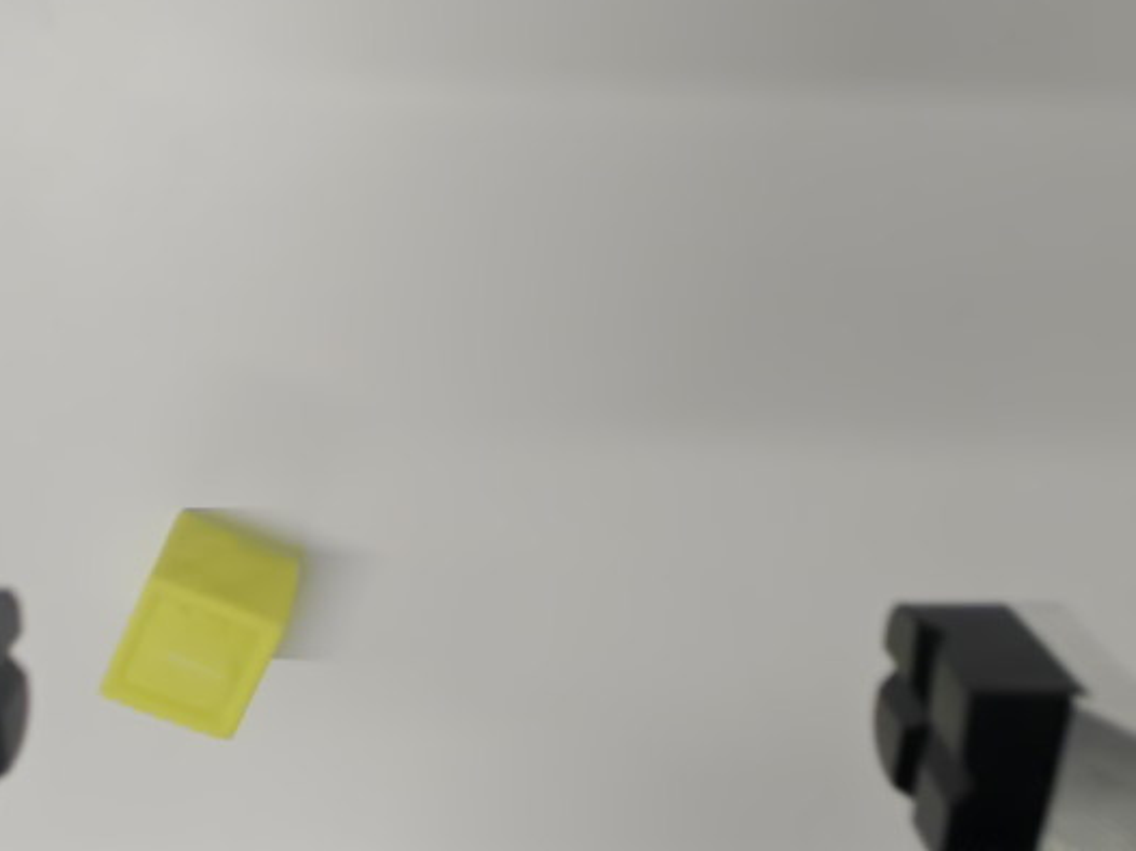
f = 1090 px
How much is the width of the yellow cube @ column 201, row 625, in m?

~0.056 meters

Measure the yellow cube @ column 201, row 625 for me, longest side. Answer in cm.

~8.1 centimeters

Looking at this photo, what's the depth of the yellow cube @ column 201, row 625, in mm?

~412 millimeters

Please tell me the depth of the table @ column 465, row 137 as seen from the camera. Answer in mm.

~411 millimeters

